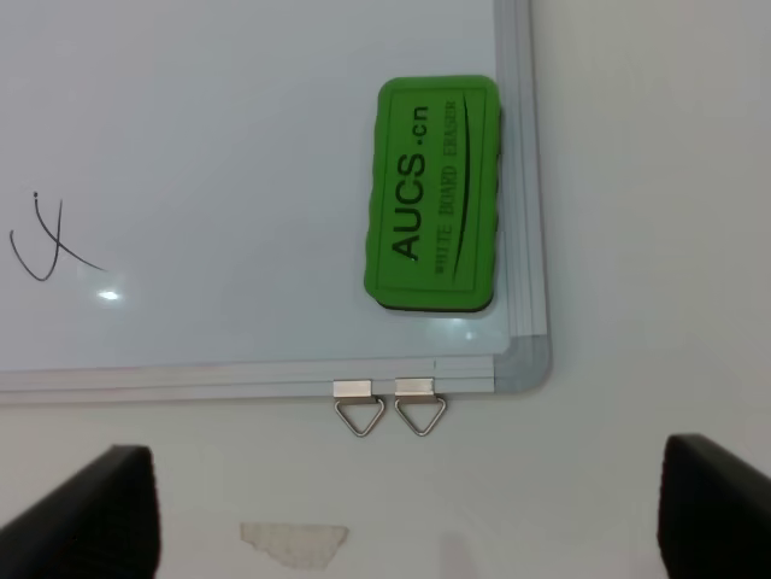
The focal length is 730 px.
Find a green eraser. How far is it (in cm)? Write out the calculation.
Pixel: (434, 194)
Edge pixels: (427, 310), (441, 77)
Span in the image = √((441 - 427)² + (310 - 77)²) = 233 px
Physical span ≈ 10.9 cm
Distance from the camera = focal length × physical span / span in the image = 730 × 10.9 / 233 = 34.2 cm
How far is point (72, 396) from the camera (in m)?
0.38
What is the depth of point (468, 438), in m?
0.34
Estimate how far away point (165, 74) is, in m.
0.40
